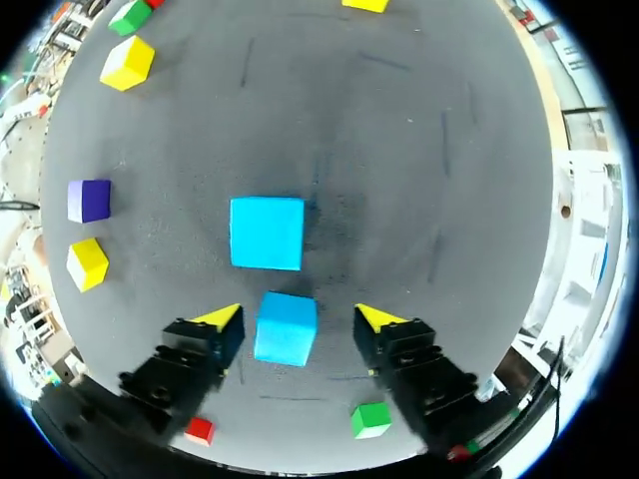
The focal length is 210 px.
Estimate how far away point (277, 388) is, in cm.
13.9
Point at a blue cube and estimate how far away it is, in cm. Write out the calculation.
Pixel: (267, 225)
Opposite edges: (230, 233), (303, 233)
Apparent size = 303 - 230 = 73 px
Actual size ≈ 3.0 cm
Depth = focal length · actual size / apparent size = 210 · 3.0 / 73 = 8.6 cm
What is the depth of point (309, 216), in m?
0.11
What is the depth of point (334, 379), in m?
0.14
